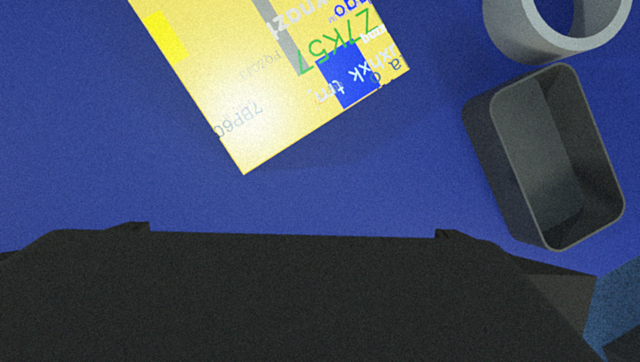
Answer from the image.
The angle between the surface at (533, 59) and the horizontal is 90°.
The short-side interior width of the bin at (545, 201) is 2.9 inches.
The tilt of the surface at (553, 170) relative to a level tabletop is 0°.
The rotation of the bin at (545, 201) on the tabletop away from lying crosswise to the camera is 64°.
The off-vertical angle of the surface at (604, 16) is 0°.
